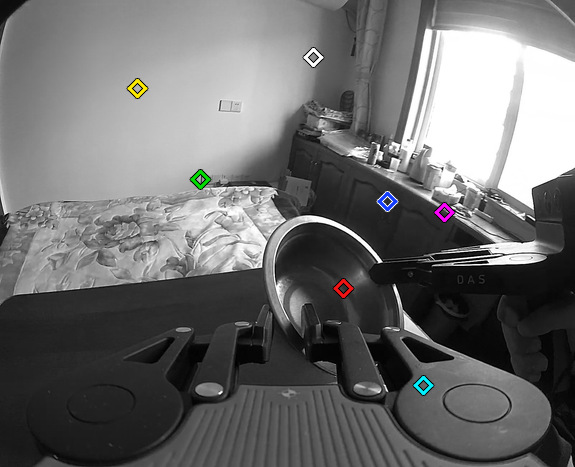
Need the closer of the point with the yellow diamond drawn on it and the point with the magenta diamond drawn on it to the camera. The point with the magenta diamond drawn on it.
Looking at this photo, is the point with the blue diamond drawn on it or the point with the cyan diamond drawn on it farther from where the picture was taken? The point with the blue diamond drawn on it.
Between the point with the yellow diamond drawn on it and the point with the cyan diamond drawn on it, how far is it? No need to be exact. 7 feet.
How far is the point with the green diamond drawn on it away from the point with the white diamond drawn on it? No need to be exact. 5 feet.
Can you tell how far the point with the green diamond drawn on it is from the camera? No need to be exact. 6 feet.
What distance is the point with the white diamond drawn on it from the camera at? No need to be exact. 6 feet.
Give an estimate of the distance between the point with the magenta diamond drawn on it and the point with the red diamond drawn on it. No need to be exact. 4 feet.
